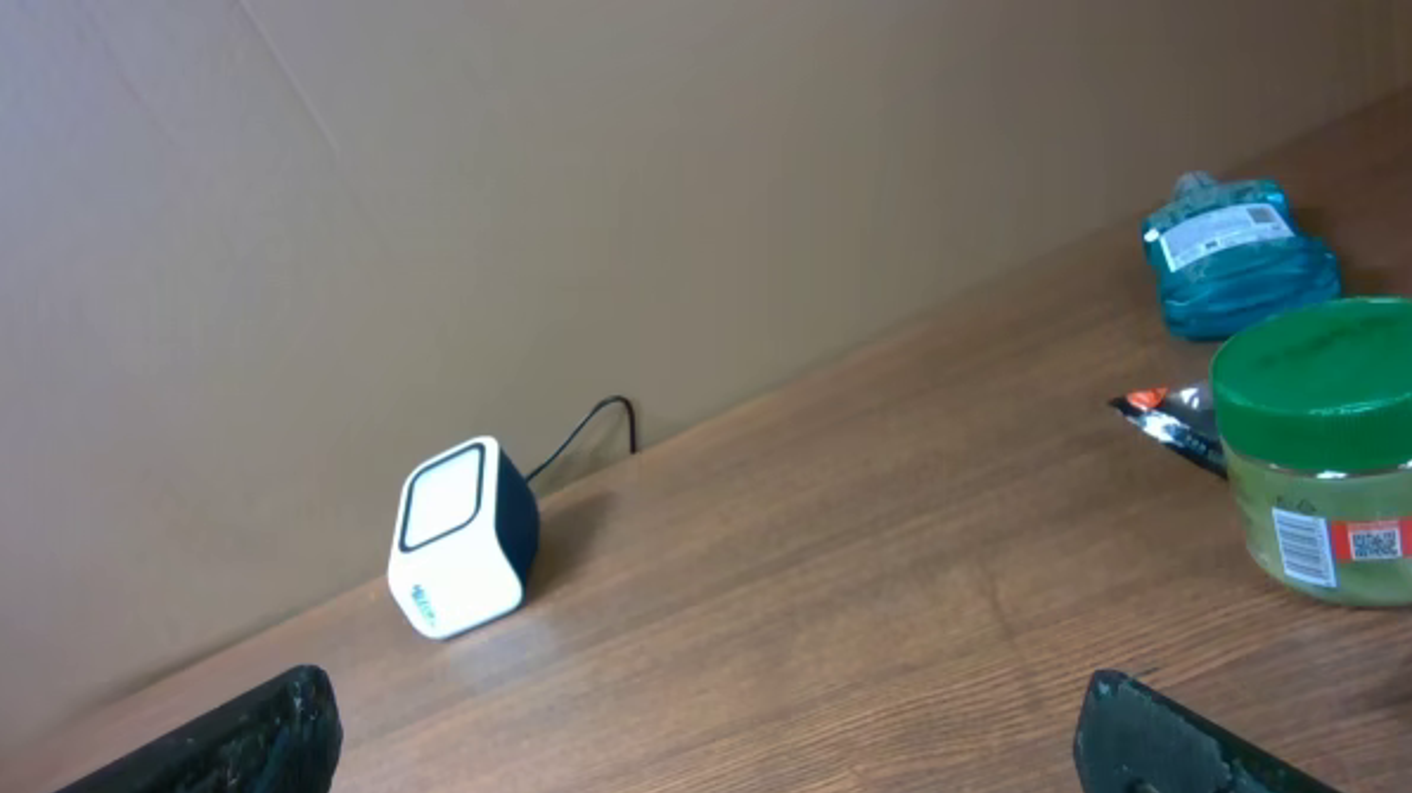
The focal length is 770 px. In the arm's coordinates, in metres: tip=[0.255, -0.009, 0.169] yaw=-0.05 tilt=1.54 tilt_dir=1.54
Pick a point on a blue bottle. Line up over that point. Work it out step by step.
Blue bottle: pixel (1240, 263)
Going straight down, the gripper lands: below the picture
Offset right in the picture ≈ 0.235 m
Offset up in the picture ≈ 0.331 m
Picture right, in the arm's axes = (cos(yaw), sin(yaw)) = (cos(-0.05), sin(-0.05)) = (0.999, -0.050)
Picture up, in the arm's axes = (-sin(yaw), cos(yaw)) = (0.050, 0.999)
Move = offset right * picture right + offset up * picture up = 0.235 * (0.999, -0.050) + 0.331 * (0.050, 0.999) = (0.251, 0.319) m
New position = tip + move = (0.255, -0.009) + (0.251, 0.319) = (0.506, 0.310) m
Length of the move = sqrt(0.251^2 + 0.319^2) = 0.406 m
Lined up already (within 0.02 m)? 0.406 >= 0.02, so no
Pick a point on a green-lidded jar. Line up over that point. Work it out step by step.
Green-lidded jar: pixel (1344, 377)
Going straight down, the gripper lands: below the picture
Offset right in the picture ≈ 0.164 m
Offset up in the picture ≈ 0.145 m
Picture right, in the arm's axes = (cos(yaw), sin(yaw)) = (cos(-0.05), sin(-0.05)) = (0.999, -0.050)
Picture up, in the arm's axes = (-sin(yaw), cos(yaw)) = (0.050, 0.999)
Move = offset right * picture right + offset up * picture up = 0.164 * (0.999, -0.050) + 0.145 * (0.050, 0.999) = (0.171, 0.137) m
New position = tip + move = (0.255, -0.009) + (0.171, 0.137) = (0.426, 0.128) m
Length of the move = sqrt(0.171^2 + 0.137^2) = 0.219 m
Lined up already (within 0.02 m)? 0.219 >= 0.02, so no
